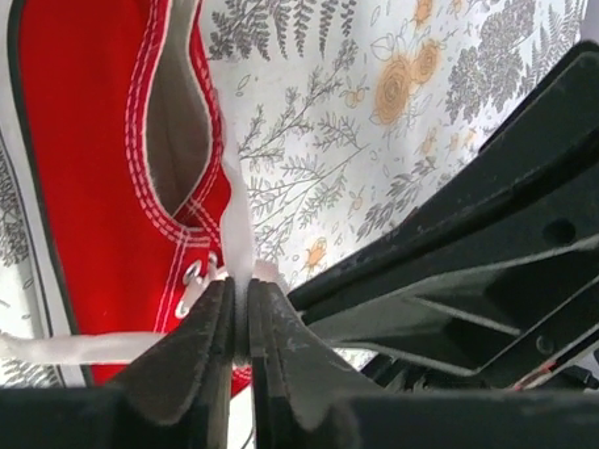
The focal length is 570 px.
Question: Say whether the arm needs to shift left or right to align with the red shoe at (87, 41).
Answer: Left!

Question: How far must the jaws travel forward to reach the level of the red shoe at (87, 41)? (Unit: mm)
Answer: Approximately 54 millimetres.

